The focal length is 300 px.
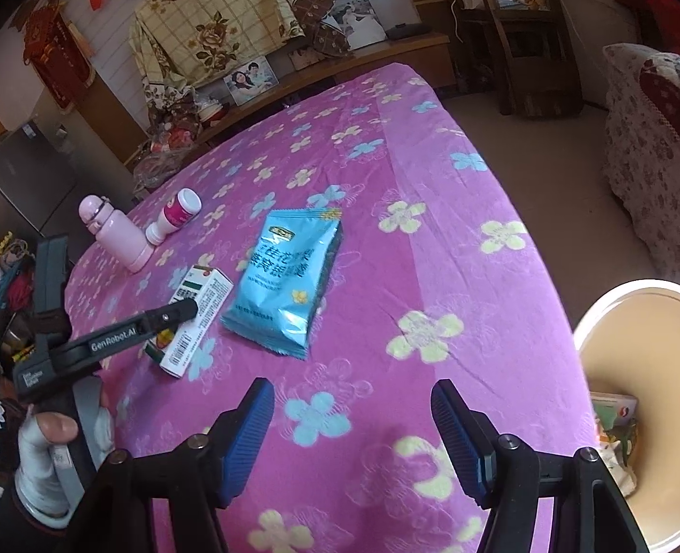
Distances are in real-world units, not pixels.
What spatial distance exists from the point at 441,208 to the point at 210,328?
22.7 cm

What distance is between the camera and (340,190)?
295mm

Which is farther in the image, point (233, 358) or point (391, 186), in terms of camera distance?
point (391, 186)

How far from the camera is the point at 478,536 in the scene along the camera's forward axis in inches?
3.42

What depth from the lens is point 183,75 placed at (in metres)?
1.201

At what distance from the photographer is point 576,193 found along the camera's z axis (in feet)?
2.197

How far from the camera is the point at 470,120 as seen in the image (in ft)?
3.646

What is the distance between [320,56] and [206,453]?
5.599ft

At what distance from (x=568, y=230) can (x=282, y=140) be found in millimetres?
737

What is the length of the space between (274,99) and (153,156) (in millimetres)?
756

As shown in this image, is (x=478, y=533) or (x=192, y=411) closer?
(x=478, y=533)

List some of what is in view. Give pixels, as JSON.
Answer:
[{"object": "round bin", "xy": [653, 397]}]

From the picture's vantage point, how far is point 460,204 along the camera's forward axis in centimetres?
21.7

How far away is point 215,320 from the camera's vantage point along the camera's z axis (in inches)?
10.13

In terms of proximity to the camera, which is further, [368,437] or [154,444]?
[154,444]

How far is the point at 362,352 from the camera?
6.97 inches

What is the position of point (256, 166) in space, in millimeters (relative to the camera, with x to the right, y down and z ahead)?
(-138, -183, 454)

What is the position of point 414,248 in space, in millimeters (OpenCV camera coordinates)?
(54, -21, 210)
